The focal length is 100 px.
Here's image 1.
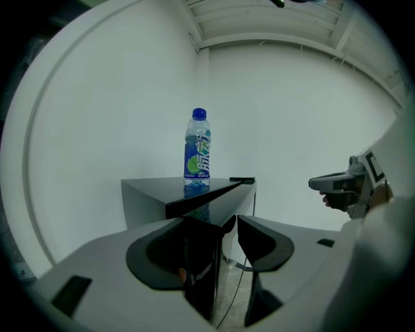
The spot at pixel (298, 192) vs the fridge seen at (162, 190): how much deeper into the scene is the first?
17.2 in
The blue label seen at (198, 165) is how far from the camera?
9.0 in
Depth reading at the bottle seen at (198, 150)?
9.0 in
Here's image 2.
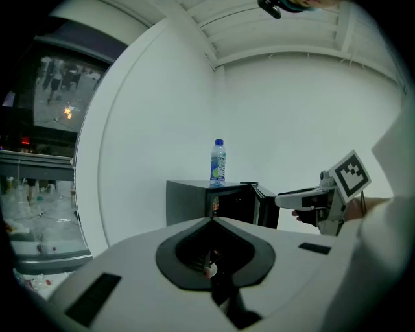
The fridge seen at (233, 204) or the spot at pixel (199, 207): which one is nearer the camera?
the spot at pixel (199, 207)
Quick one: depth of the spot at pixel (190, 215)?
13.6 in
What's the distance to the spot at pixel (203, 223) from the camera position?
3.7 in
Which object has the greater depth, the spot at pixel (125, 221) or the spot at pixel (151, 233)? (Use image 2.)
the spot at pixel (125, 221)
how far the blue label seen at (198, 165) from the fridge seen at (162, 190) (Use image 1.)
3.9 in
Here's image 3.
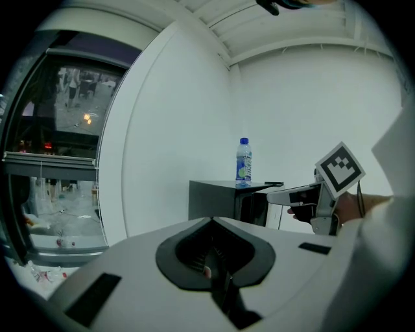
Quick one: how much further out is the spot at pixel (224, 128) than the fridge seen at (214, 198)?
21.2 in
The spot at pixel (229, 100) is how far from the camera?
40.1 in
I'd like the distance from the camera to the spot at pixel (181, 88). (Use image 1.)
25.5 in
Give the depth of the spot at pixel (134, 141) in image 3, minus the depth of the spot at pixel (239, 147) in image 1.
-15.5 in
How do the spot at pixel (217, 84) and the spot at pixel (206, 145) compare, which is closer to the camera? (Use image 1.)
the spot at pixel (206, 145)
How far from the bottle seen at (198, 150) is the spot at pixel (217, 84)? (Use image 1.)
39.8 in
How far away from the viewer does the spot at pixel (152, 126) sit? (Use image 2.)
19.2 in
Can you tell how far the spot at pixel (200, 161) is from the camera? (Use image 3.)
26.2 in
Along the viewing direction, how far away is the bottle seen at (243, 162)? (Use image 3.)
15.5 in
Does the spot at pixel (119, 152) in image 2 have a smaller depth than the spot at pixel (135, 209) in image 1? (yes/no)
no
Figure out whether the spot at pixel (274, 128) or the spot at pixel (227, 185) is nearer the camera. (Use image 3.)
the spot at pixel (227, 185)
